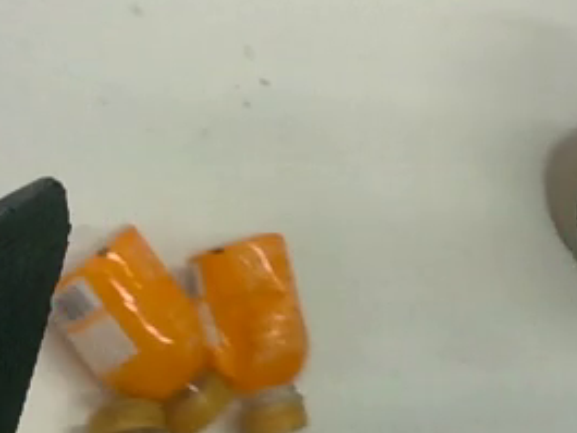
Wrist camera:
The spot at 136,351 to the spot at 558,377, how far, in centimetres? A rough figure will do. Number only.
35
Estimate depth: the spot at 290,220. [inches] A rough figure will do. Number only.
24
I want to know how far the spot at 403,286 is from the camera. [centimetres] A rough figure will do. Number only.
63
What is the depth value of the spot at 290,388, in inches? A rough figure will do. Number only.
21
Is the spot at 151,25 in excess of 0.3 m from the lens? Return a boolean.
true
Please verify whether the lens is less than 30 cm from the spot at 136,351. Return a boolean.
false
